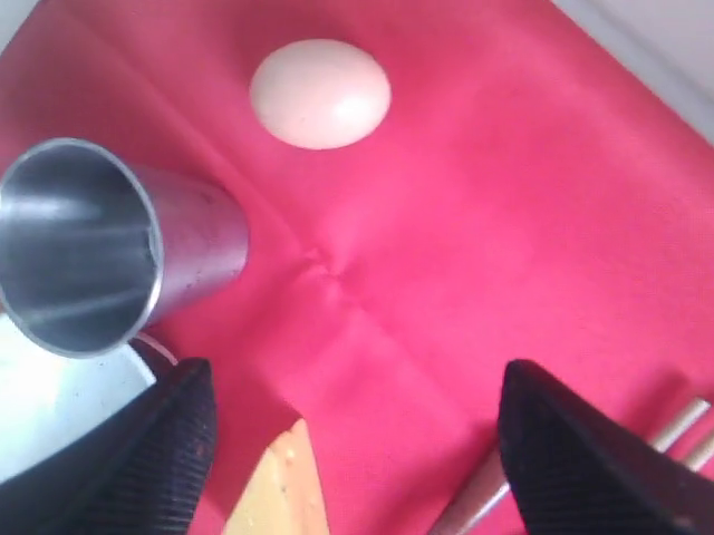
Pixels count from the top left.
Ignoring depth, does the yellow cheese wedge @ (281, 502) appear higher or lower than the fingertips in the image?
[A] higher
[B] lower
B
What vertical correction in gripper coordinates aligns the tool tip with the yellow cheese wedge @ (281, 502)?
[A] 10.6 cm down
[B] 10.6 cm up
A
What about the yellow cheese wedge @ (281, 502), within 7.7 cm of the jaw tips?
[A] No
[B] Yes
A
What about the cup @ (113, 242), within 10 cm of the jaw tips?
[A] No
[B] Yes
A
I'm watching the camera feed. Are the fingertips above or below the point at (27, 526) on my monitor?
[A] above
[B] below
A
